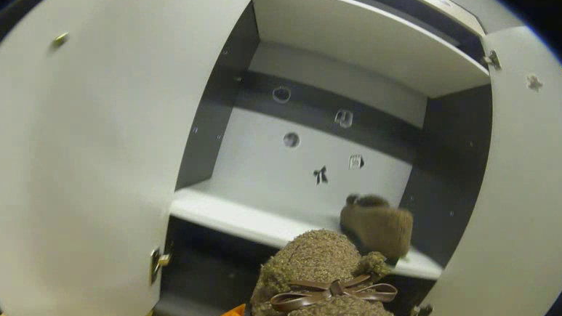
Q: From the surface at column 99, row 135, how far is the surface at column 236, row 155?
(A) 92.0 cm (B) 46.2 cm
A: B
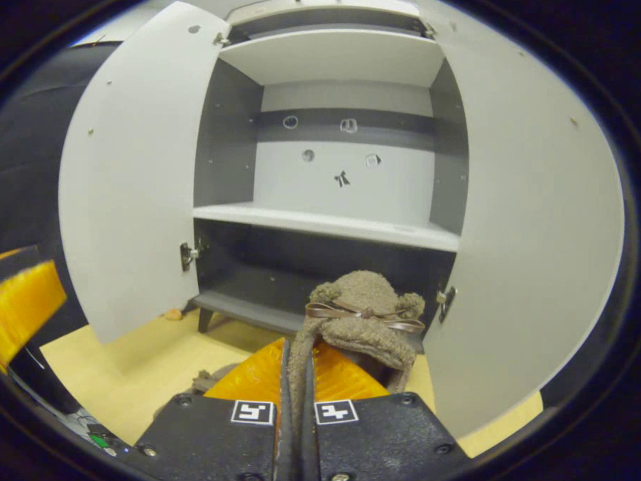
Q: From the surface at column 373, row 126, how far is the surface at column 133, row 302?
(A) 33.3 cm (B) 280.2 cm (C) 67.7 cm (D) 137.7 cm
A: C
